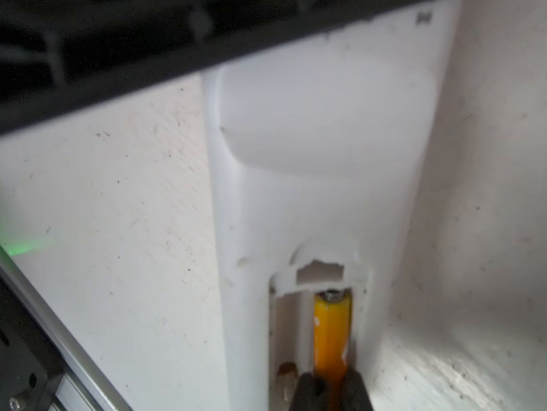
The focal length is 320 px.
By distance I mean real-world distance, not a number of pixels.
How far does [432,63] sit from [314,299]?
0.057 metres

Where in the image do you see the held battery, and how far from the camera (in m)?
(332, 334), 0.080 m

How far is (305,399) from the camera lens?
0.079 m

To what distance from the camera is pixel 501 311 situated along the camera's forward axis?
9.3cm

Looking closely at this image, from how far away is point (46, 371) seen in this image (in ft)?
0.727

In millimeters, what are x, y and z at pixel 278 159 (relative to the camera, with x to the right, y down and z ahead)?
(1, -8, 63)

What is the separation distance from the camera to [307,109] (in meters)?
0.059

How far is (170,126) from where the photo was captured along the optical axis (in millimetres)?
156

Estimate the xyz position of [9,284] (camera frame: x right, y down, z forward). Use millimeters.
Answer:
(-172, 49, 246)

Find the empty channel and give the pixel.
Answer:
[285,334]

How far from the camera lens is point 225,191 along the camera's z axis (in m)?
0.067

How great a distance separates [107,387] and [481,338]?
212 mm

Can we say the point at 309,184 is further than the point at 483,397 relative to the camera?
No

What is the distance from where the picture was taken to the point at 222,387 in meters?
0.162

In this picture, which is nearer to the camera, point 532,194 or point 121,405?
point 532,194

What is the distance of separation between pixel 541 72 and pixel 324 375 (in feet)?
0.336

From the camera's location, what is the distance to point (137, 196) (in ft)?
0.569

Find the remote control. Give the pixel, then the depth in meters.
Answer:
(320,184), 0.065 meters

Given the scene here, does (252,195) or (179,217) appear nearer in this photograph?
(252,195)
